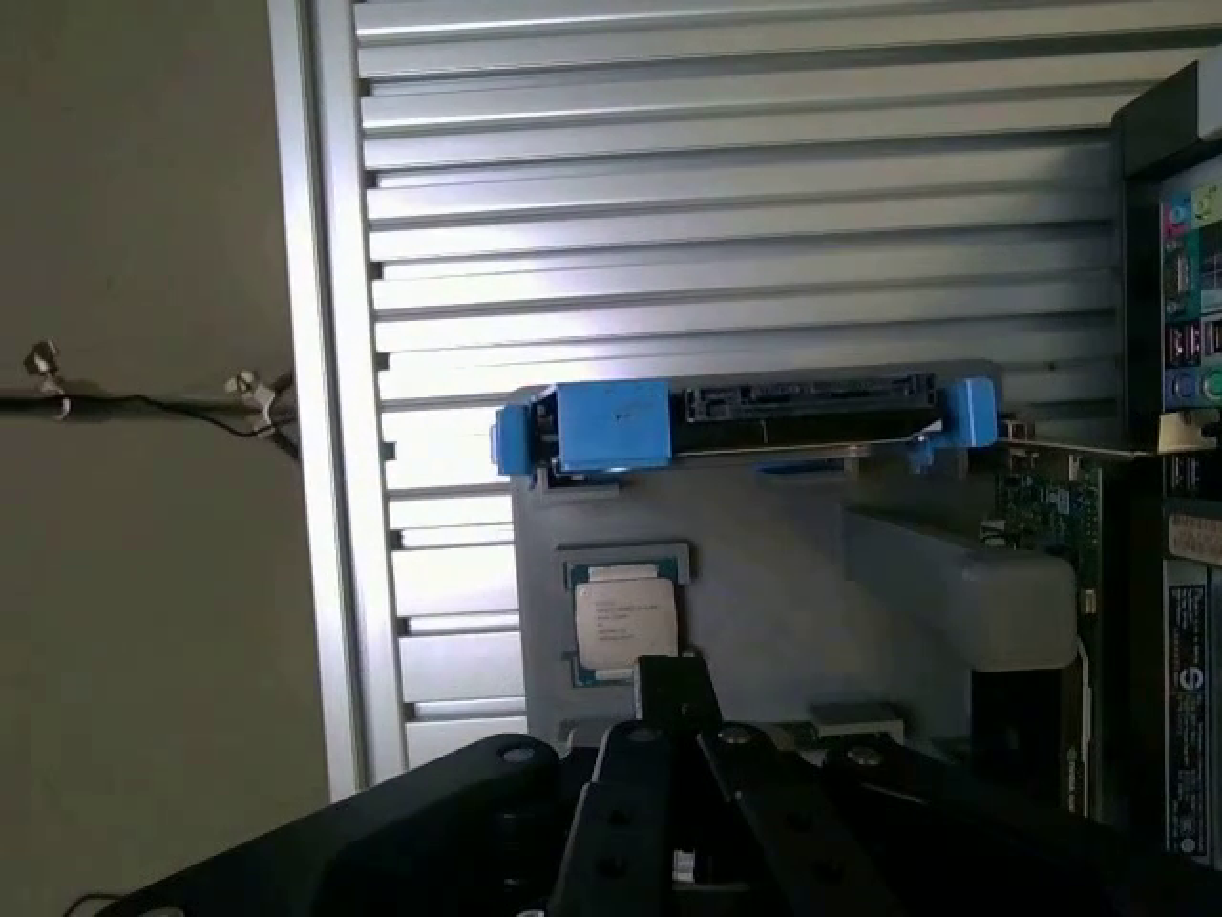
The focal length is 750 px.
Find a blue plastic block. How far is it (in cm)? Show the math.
Position in the image: (613, 421)
Edges: (559, 428), (668, 424)
Span in pixels = √((668 - 559)² + (428 - 424)²) = 109 px
True span ≈ 2.5 cm
Distance = focal length × true span / span in pixels = 750 × 2.5 / 109 = 17.2 cm
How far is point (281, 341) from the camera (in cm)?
111.2
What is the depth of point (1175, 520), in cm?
30.5
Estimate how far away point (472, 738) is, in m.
0.33
